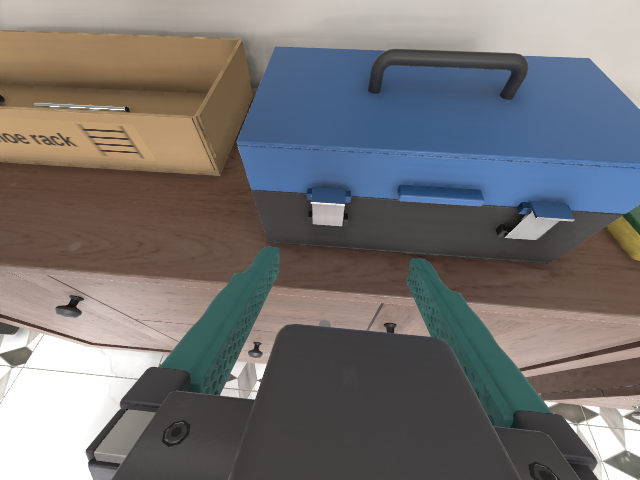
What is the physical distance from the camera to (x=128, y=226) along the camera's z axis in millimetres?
350

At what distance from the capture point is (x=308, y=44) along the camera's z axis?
0.475 m

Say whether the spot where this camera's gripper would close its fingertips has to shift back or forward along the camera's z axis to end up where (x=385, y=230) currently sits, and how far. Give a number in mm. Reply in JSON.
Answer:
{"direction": "forward", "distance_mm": 123}

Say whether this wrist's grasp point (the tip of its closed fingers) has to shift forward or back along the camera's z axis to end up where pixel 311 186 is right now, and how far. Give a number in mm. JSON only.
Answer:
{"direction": "forward", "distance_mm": 77}

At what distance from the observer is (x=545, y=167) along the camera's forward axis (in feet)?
0.670

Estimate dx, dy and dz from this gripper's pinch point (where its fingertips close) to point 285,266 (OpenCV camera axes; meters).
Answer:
(-0.055, 0.016, 0.151)

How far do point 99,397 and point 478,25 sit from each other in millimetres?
1456

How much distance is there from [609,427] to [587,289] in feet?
3.436

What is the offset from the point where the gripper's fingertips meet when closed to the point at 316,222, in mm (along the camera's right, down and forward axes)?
(-18, -33, 103)

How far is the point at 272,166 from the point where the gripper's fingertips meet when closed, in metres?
0.113

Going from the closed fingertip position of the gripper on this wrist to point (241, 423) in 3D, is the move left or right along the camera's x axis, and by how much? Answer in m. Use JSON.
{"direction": "left", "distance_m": 0.030}

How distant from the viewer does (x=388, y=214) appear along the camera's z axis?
0.267 meters

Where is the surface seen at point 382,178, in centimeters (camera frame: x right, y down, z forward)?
(5.3, -5.3, 22.8)

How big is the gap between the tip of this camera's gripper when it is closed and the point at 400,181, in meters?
0.105

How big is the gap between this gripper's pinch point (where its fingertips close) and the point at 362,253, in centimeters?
16.4

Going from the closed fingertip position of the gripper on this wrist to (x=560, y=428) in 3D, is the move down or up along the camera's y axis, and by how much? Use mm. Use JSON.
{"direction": "down", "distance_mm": 30}

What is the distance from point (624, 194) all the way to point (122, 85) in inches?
29.61

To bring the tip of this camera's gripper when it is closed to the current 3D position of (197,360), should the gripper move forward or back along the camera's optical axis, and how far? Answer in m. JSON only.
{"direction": "back", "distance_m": 0.088}

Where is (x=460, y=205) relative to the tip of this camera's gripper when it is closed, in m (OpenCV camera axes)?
(0.116, -0.047, 0.080)

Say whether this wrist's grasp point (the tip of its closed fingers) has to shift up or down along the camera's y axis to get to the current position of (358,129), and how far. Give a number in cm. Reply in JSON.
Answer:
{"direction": "up", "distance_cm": 10.5}
